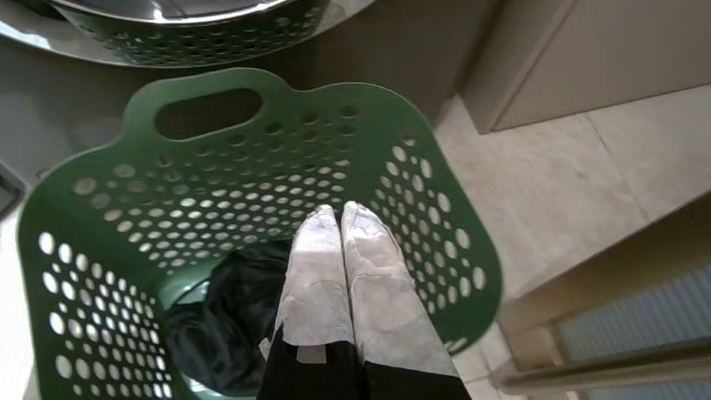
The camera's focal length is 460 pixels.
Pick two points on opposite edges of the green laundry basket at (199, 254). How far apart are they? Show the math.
Real span ≈ 39.5 cm
Endpoints: (30, 315), (447, 167)
Apparent span = √((447 - 30)² + (315 - 167)²) = 442 px
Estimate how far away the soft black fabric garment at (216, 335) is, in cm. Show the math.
Real span ≈ 18.7 cm
Endpoints: (205, 386), (236, 251)
Apparent span = √((236 - 205)² + (386 - 251)²) = 139 px
Distance from the camera = focal length × real span / apparent span = 460 × 18.7 / 139 = 61.9 cm
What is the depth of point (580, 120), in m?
0.774
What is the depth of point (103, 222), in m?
0.489
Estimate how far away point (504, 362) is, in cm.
65.7
